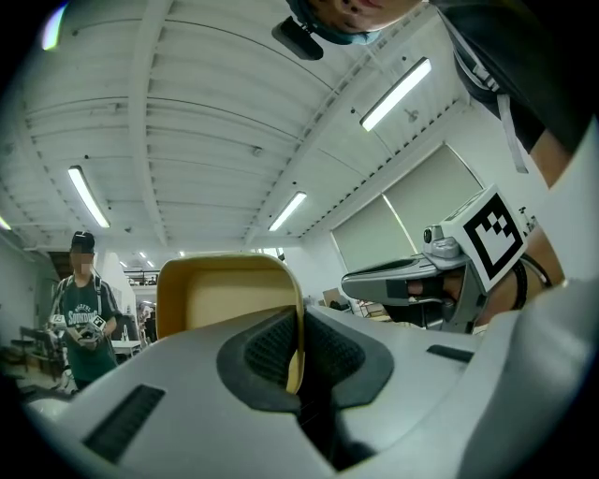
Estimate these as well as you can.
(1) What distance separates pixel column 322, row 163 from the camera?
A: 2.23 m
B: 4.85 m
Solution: A: 2.23 m
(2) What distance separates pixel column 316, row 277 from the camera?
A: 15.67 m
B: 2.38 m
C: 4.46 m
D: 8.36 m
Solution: C: 4.46 m
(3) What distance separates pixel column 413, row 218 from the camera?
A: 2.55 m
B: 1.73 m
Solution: A: 2.55 m
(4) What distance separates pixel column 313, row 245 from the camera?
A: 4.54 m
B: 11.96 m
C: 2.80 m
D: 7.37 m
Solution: A: 4.54 m
